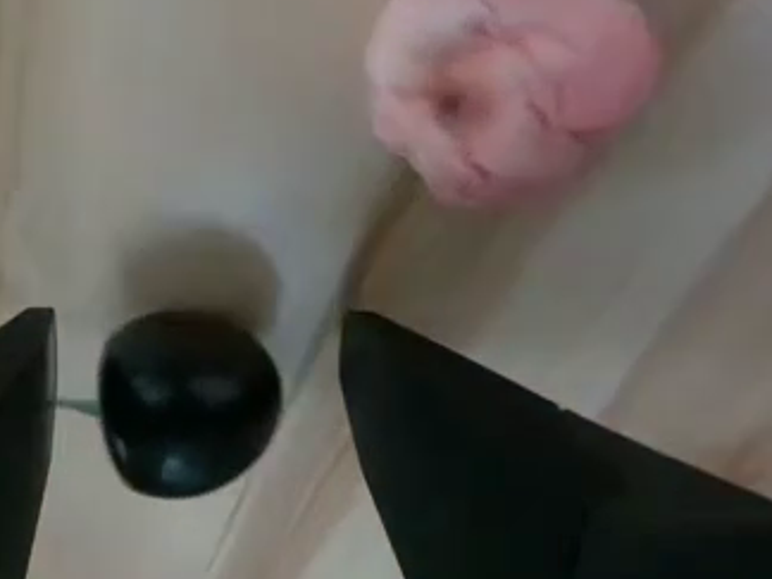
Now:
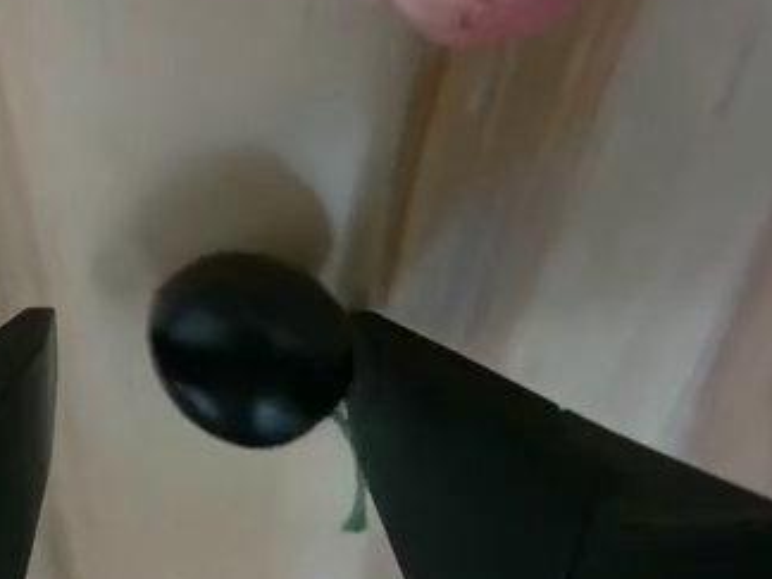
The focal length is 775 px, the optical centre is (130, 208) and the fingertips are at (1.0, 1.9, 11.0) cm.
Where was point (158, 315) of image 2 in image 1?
[111, 357]
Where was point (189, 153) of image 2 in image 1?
[175, 213]
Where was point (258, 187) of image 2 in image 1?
[225, 257]
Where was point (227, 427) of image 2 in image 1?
[143, 478]
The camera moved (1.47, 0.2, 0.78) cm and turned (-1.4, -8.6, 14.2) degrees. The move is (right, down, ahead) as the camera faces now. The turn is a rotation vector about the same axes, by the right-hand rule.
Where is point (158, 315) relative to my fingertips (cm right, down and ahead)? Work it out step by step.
In image 1: (111, 357)
Lens distortion: small
With the camera's turn undone = (111, 357) rotated by (1.4, 8.6, -14.2) degrees = (262, 325)
Parallax in x = 262 - 158 = 104 px
Pixels from centre = 262 - 130 = 132 px
Depth = (focal length · move right - pixels from centre · move ahead) / parallax = (775 · 1.47 - 132 · 0.78) / 104 = (1139.25 - 102.96) / 104 = 1036.29 / 104 = 10.0 cm
Right of the camera = (x - centre x) · depth / focal length = (158 - 130) · 10.0 / 775 = 0.4 cm
Down from the camera = (y - centre y) · depth / focal length = (315 - 208) · 10.0 / 775 = 1.4 cm
Offset = (right, down, depth) - fingertips = (0.4, 1.4, 10.0) - (1.0, 1.9, 11.0) = (-0.6, -0.5, -1.0) cm
Between the fingers? yes
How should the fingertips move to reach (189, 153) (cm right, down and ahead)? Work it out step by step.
In image 1: (175, 213)
Lens distortion: small
With the camera's turn undone = (175, 213) rotated by (1.4, 8.6, -14.2) degrees = (290, 168)
Parallax in x = 290 - 189 = 101 px
Pixels from centre = 290 - 130 = 160 px
Depth = (focal length · move right - pixels from centre · move ahead) / parallax = (775 · 1.47 - 160 · 0.78) / 101 = (1139.25 - 124.8) / 101 = 1014.45 / 101 = 10.0 cm
Right of the camera = (x - centre x) · depth / focal length = (189 - 130) · 10.0 / 775 = 0.8 cm
Down from the camera = (y - centre y) · depth / focal length = (153 - 208) · 10.0 / 775 = -0.7 cm
Offset = (right, down, depth) - fingertips = (0.8, -0.7, 10.0) - (1.0, 1.9, 11.0) = (-0.2, -2.6, -1.0) cm
Between the fingers? no
